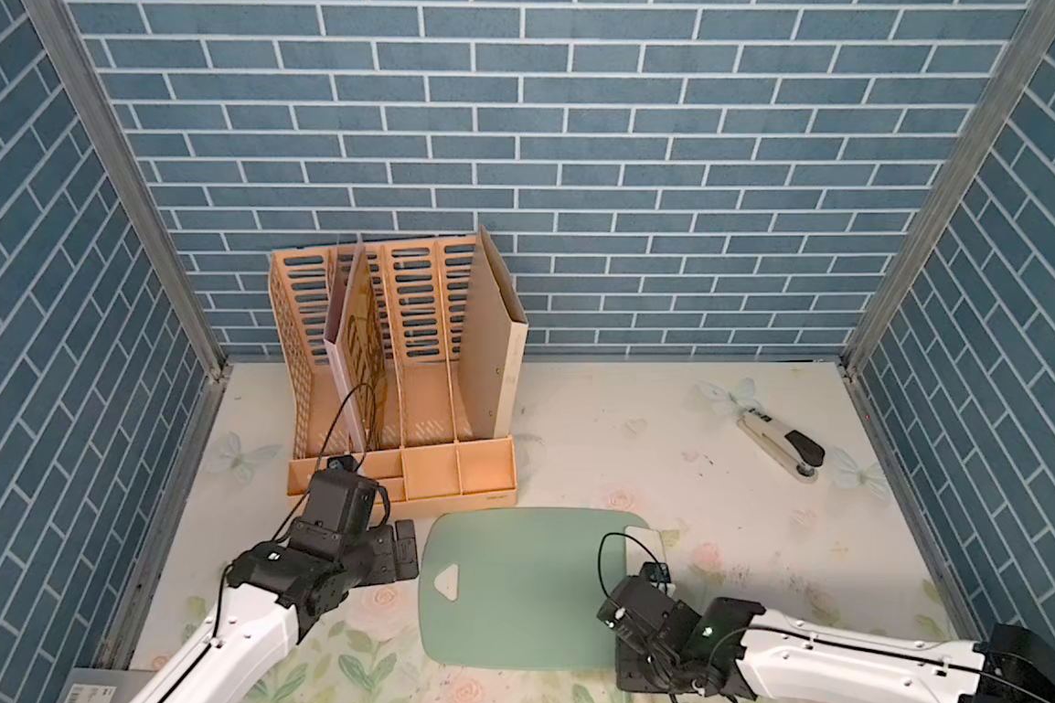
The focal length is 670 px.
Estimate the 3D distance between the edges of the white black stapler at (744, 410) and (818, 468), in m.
0.147
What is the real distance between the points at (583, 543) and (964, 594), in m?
0.567
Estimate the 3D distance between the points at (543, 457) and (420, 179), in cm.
46.9
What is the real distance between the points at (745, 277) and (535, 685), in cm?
73.6
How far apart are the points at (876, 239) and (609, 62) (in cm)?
53.6
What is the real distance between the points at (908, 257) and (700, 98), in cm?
45.7
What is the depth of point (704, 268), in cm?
112.3
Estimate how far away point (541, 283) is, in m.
1.142
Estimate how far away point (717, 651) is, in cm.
59.8
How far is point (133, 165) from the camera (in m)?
0.966
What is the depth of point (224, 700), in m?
0.490
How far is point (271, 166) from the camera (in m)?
0.981
